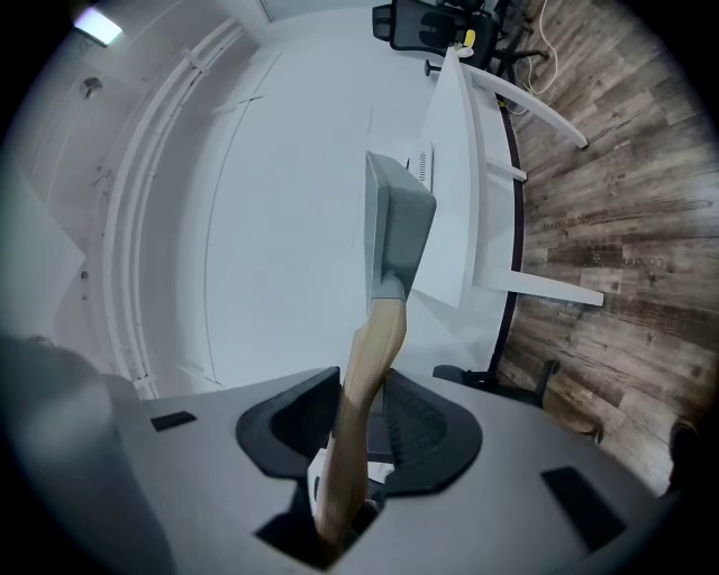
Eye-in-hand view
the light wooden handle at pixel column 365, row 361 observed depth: 4 inches.
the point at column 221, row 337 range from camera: 42 inches.
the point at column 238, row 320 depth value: 41 inches.
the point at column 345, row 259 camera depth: 37 inches.
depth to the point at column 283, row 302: 39 inches.
